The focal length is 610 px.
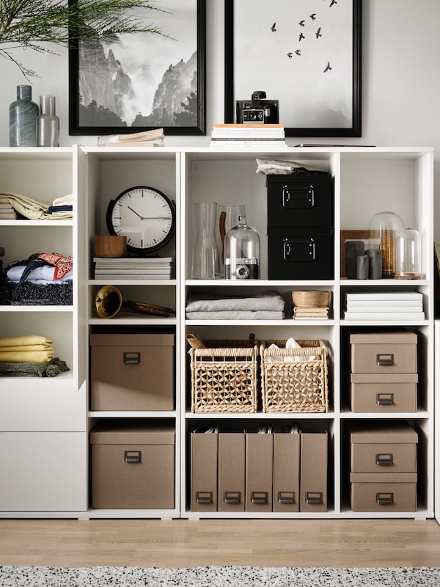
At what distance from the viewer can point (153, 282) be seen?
2650 millimetres

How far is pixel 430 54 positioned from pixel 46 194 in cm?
196

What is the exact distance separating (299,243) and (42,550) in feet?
5.32

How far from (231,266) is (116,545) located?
1239 millimetres

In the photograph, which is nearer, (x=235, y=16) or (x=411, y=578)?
(x=411, y=578)

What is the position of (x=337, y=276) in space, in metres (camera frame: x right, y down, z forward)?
(0.51, -0.07, 2.63)

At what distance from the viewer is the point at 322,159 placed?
111 inches

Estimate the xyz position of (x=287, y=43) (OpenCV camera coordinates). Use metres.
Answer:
(0.32, -1.19, 2.90)

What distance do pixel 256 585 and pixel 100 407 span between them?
1.00 meters

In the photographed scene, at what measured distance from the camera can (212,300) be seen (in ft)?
8.84

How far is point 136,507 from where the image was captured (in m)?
2.68

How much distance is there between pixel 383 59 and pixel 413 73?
0.51 ft

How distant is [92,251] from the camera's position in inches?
108

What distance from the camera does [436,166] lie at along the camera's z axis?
2.91 meters

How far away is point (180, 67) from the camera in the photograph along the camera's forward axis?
292cm

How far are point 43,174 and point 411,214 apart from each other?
1.79 meters

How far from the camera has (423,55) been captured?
291 cm

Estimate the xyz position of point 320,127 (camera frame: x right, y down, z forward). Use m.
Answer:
(0.48, -0.80, 2.92)

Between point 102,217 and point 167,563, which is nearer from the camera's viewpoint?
point 167,563

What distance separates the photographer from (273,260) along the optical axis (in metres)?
2.65

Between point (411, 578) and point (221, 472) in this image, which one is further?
point (221, 472)
